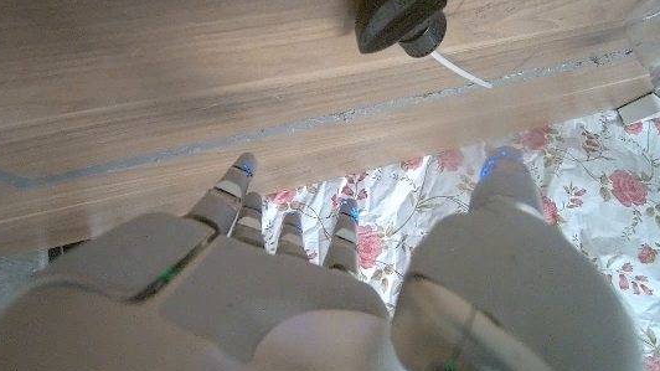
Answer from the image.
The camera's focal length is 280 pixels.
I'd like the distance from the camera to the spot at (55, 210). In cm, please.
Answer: 33.3
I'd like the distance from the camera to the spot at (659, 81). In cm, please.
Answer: 27.2
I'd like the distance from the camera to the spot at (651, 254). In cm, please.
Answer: 54.0
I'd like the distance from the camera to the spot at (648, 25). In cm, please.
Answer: 28.8
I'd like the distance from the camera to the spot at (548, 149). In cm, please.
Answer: 62.0
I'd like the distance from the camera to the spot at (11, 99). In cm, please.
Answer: 17.1
